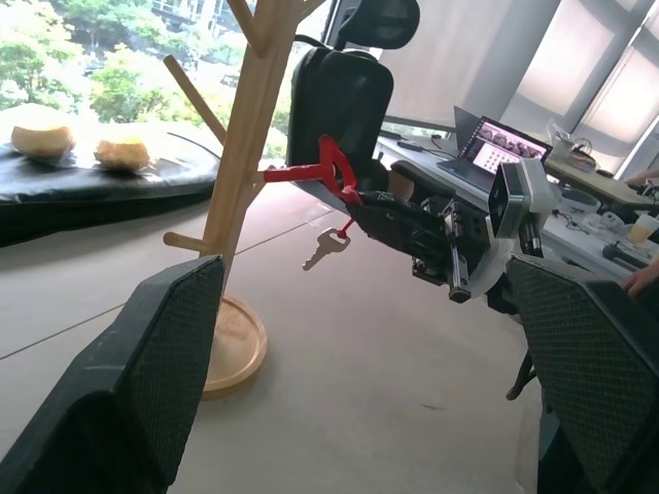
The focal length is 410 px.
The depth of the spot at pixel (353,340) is 0.43 m.
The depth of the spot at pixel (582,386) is 0.07 m.
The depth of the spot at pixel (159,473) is 0.07 m.
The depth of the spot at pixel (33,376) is 0.28 m.
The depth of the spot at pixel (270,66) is 0.24 m.
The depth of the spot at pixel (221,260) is 0.10 m.
